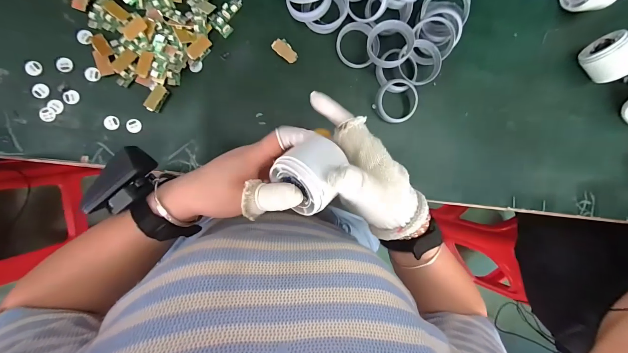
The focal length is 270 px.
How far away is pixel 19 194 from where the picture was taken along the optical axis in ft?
2.216

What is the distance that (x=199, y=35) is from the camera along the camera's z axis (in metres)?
0.340

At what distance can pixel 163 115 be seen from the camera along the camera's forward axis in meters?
0.347

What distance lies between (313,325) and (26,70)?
0.435 metres

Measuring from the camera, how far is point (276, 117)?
0.365m

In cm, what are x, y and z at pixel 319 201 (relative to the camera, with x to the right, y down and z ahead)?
(0.5, 2.1, 22.7)

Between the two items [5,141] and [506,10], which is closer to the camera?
[5,141]

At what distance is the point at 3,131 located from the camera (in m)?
0.322

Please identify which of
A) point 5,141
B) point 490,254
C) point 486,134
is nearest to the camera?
point 5,141

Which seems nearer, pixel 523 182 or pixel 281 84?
pixel 281 84

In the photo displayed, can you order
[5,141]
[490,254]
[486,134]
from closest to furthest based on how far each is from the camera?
[5,141] → [486,134] → [490,254]

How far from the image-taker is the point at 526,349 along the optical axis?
148.3 cm

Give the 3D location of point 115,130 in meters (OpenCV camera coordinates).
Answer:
(-0.249, -0.057, 0.338)

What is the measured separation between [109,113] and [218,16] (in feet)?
0.603

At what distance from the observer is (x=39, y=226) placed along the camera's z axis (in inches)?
29.73

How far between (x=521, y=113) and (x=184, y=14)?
0.502 m

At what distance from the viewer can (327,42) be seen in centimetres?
36.9

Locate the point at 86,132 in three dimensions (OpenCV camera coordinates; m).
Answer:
(-0.277, -0.054, 0.329)

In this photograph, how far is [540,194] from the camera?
42.9 centimetres

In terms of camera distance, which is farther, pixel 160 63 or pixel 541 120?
pixel 541 120

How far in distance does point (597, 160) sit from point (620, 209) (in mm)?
90

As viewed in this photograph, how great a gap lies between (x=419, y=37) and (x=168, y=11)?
338 mm

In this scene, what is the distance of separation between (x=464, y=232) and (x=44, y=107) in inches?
45.95
